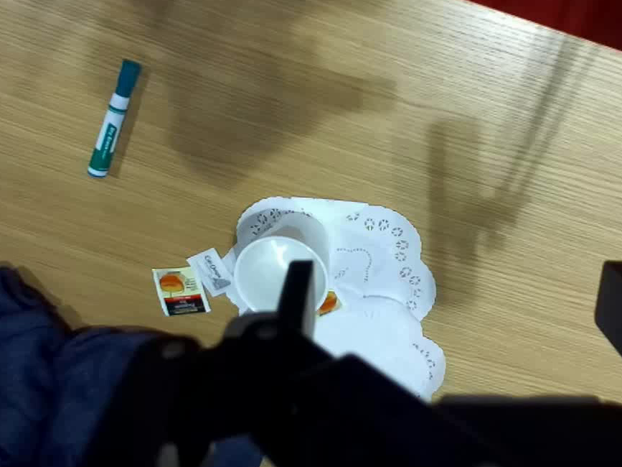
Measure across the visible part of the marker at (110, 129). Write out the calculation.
Physical span: about 13.5 cm
Endpoints: (95, 177), (132, 61)
Span in pixels = sqrt((132 - 95)^2 + (177 - 61)^2) = 122 px
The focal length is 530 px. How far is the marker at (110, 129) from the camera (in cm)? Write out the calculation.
Depth = focal length * physical span / span in pixels = 530 * 13.5 / 122 = 58.6 cm
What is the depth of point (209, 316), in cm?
66.4
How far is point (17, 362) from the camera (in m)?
0.663
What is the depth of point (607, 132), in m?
0.540
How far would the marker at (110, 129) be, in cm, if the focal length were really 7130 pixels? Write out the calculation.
Depth = focal length * physical span / span in pixels = 7130 * 13.5 / 122 = 789.0 cm
